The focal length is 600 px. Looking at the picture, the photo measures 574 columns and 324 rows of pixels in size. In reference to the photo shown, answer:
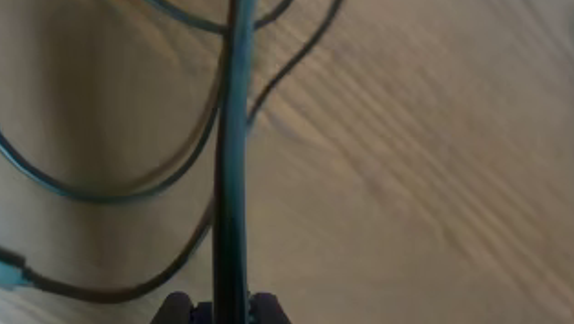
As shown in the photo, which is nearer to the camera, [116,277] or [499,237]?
[116,277]

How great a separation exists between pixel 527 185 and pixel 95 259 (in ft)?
1.18

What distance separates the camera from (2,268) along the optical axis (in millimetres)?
308

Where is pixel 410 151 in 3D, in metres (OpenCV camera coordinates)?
(0.090, -0.009, 0.455)

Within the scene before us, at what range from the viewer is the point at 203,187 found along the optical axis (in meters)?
0.37

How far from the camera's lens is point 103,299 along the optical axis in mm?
337

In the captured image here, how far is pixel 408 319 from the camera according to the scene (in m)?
0.45

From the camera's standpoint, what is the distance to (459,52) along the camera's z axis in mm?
483

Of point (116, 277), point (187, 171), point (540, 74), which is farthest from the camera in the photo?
point (540, 74)

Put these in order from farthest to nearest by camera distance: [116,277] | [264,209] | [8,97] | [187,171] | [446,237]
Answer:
[446,237] → [264,209] → [187,171] → [116,277] → [8,97]

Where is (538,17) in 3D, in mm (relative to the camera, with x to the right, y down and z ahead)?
(216, -126, 532)

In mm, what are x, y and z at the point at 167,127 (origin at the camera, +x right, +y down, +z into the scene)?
(-74, -21, 357)

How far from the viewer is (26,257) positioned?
31.5cm

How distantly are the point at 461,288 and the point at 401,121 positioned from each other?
5.43 inches

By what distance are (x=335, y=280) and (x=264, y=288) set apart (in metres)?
0.06

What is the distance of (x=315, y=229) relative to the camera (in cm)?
41.1

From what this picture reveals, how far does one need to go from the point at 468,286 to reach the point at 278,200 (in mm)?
183

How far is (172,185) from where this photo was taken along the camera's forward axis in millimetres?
359

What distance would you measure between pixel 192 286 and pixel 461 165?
237 mm

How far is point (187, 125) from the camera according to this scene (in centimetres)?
36.3

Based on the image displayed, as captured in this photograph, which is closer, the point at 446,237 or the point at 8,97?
the point at 8,97

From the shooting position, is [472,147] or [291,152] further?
[472,147]

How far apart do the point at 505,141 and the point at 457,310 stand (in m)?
0.14
